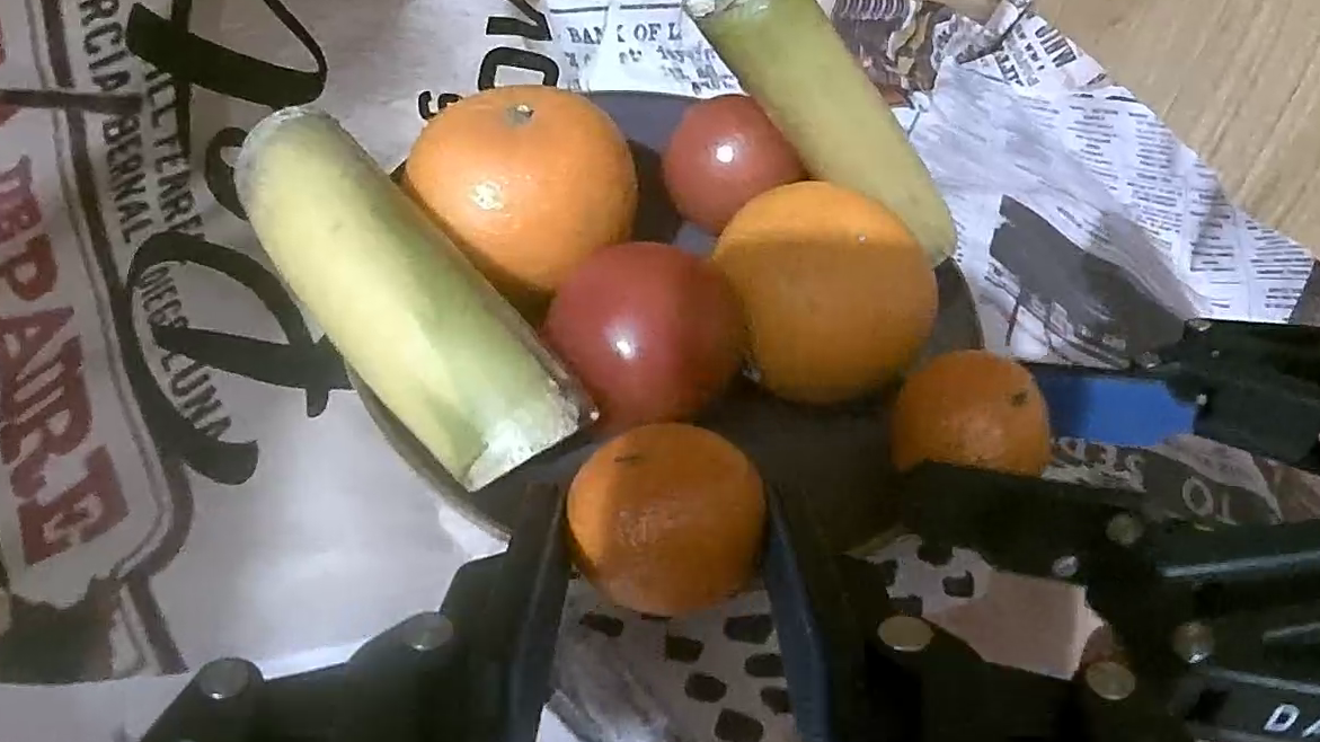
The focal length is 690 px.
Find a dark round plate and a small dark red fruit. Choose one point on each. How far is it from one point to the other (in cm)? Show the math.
Dark round plate: pixel (827, 455), depth ≈ 17.9 cm
Small dark red fruit: pixel (646, 323), depth ≈ 14.9 cm
Offset across the image ≈ 5.9 cm
Depth offset = 17.9 − 14.9 = 3.0 cm
Straight-line distance = √(offset across the image² + depth offset²) = √(5.9² + 3.0²) = 6.6 cm
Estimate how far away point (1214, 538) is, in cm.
8.5
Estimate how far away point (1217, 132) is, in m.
0.291
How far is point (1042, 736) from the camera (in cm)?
6.0
